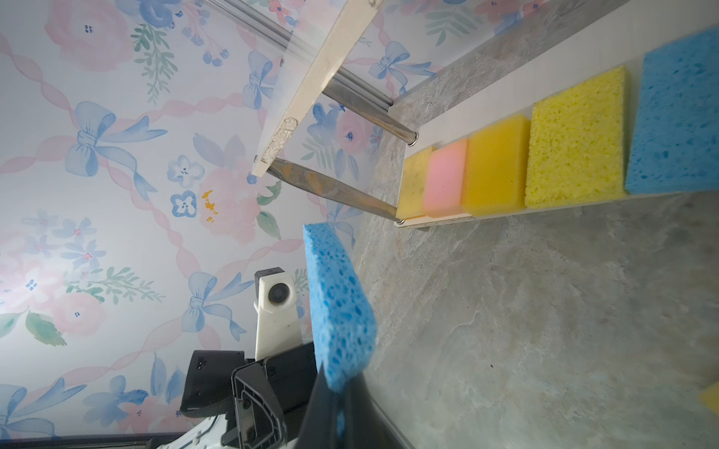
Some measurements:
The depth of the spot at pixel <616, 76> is 0.238 m.
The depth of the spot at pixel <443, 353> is 0.407 m.
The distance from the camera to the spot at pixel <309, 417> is 0.065 m.
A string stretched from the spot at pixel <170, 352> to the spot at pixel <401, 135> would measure 0.711 m.
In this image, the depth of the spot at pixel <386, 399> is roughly 0.484 m.
